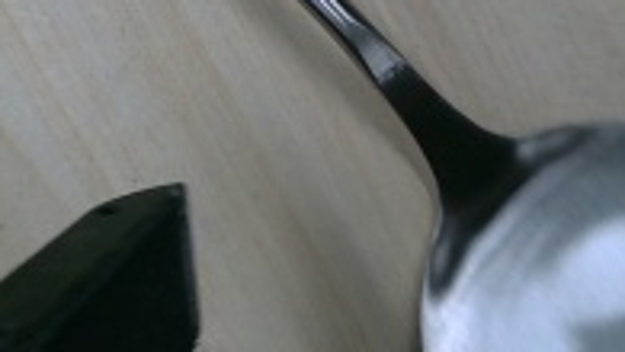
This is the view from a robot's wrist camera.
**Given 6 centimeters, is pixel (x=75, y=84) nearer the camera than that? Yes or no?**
No

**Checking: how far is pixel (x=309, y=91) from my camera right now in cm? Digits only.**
13.9

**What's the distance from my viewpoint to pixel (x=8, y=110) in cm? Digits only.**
14.2

